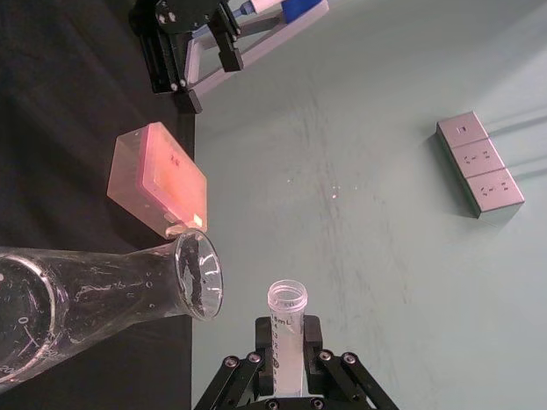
Is the camera more than 0.26 m away from the point at (298, 350)? Answer: No
Depth reading at the point at (81, 169) in meters? No need to be exact. Just the number. Answer: 0.32
depth from camera for the point at (152, 354)
[meters] No need to be exact. Just the number. Answer: 0.35
depth of the point at (190, 80)
[meters] No need to be exact. Just the number. Answer: 0.60
Distance of the point at (438, 177) from the lens in meters? No need to be exact. Just the number. Answer: 0.81
Checking: how far is the point at (157, 384) from my camera right now in meters? No need to be exact. Just the number. Answer: 0.35
